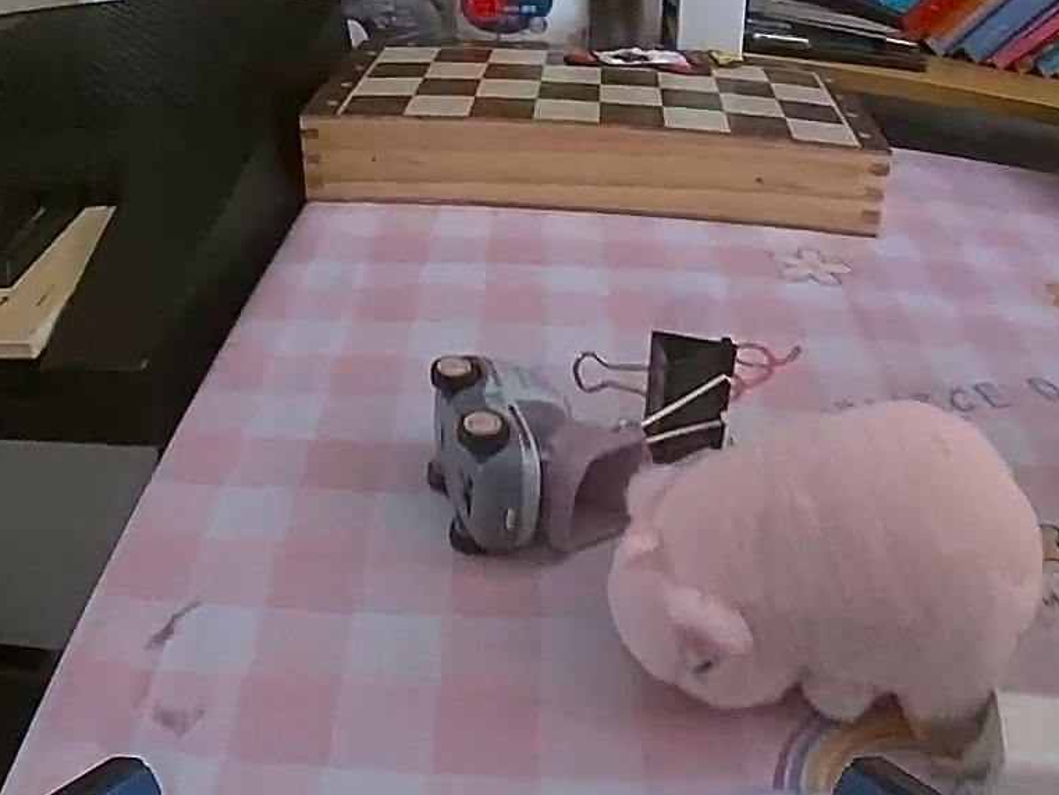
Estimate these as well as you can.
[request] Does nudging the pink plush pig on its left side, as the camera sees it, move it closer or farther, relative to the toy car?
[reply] farther
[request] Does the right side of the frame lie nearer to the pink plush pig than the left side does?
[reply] yes
